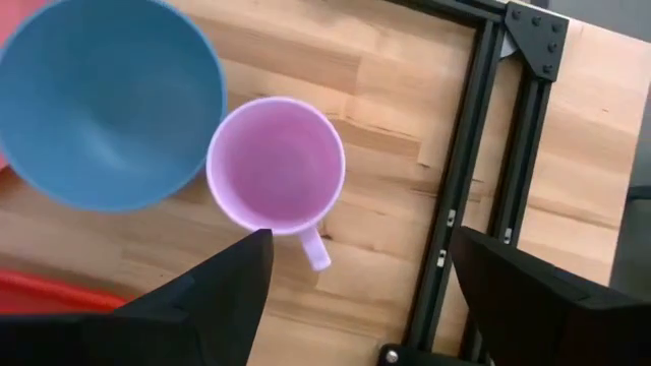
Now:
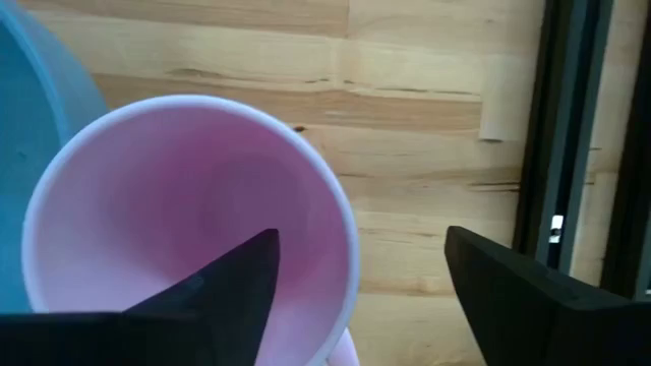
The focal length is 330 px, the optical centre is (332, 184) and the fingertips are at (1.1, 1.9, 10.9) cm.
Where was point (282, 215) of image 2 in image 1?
[299, 181]
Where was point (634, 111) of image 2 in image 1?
[502, 164]
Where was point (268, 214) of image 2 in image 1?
[290, 178]
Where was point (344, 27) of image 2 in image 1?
[352, 89]
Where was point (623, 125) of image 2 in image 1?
[497, 172]
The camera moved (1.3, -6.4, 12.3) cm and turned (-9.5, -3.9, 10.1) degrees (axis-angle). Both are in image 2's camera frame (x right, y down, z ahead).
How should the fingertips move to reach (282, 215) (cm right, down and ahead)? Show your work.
Match in image 1: (299, 181)
Lens distortion: small
Corrected for the turn = (299, 181) rotated by (9.5, 3.9, -10.1) degrees = (316, 130)
Disparity in y = 130 − 215 = -85 px
Pixels from centre = 130 − 184 = -54 px
Depth = (focal length × move down − pixels from centre × move ahead) ÷ disparity = (330 × (-6.4) − (-54) × 12.3) ÷ (-85) = (-2112 − (-664.2)) ÷ (-85) = -1447.8 ÷ (-85) = 17.0 cm
Right of the camera = (x − centre x) × depth ÷ focal length = (282 − 332) × 17.0 ÷ 330 = -2.6 cm
Down from the camera = (y − centre y) × depth ÷ focal length = (215 − 184) × 17.0 ÷ 330 = 1.6 cm
From the fingertips = (right, down, depth) − fingertips = (-2.6, 1.6, 17.0) − (1.1, 1.9, 10.9) = (-3.7, -0.3, 6.1) cm
Would the fingertips close on that exact spot? no
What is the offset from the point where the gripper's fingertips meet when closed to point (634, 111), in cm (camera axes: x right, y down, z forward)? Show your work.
Match in image 1: (502, 164)
Lens distortion: small
Corrected for the turn = (502, 164) rotated by (9.5, 3.9, -10.1) degrees = (526, 72)
Disparity in x = 526 − 634 = -108 px
Pixels from centre = 526 − 332 = 194 px
Depth = (focal length × move right − pixels from centre × move ahead) ÷ disparity = (330 × 1.3 − 194 × 12.3) ÷ (-108) = (429 − 2386.2) ÷ (-108) = -1957.2 ÷ (-108) = 18.1 cm
Right of the camera ≈ 16.8 cm
Down from the camera ≈ -4.1 cm
From the fingertips = (right, down, depth) − fingertips = (16.8, -4.1, 18.1) − (1.1, 1.9, 10.9) = (15.7, -6.0, 7.2) cm
Would the fingertips close on that exact spot? no
